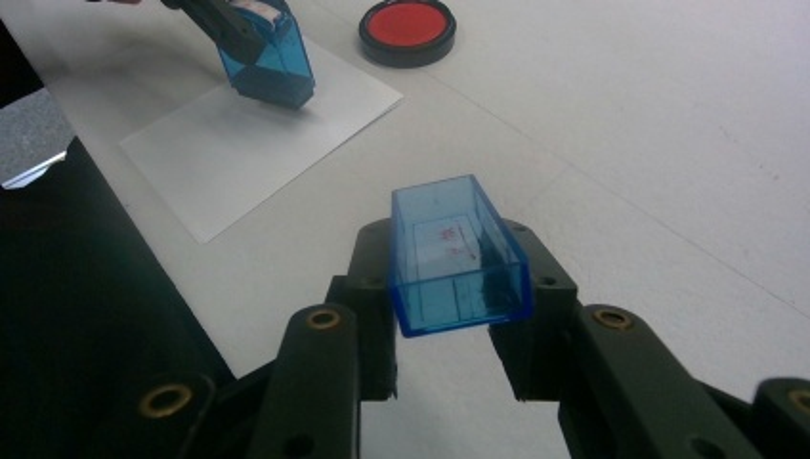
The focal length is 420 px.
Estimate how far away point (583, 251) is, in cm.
20.5
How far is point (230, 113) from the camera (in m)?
0.268
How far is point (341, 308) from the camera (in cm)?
7.3
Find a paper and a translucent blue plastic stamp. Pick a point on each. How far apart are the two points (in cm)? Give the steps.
Paper: at (218, 155), depth ≈ 24.9 cm
Translucent blue plastic stamp: at (459, 284), depth ≈ 7.6 cm
Gap across the image ≈ 13.3 cm
Depth gap = 24.9 - 7.6 = 17.3 cm
Total distance = sqrt(gap across the image^2 + depth gap^2) = sqrt(13.3^2 + 17.3^2) = 21.8 cm
